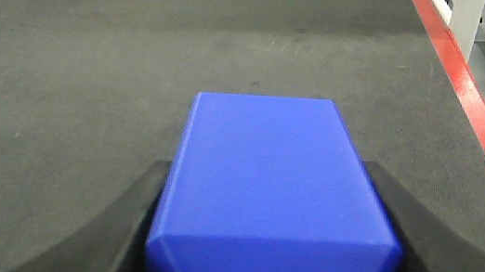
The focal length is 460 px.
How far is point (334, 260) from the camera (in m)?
0.084
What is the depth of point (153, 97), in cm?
52.1
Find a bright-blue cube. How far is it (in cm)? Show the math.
Pixel: (271, 227)
Edges: (159, 205), (381, 205)
Span in pixels = 381 - 159 = 222 px
True span ≈ 4.6 cm
Depth = focal length · true span / span in pixels = 460 · 4.6 / 222 = 9.5 cm
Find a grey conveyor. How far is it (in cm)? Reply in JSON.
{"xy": [99, 31], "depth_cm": 65.6}
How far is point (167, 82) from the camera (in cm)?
54.6
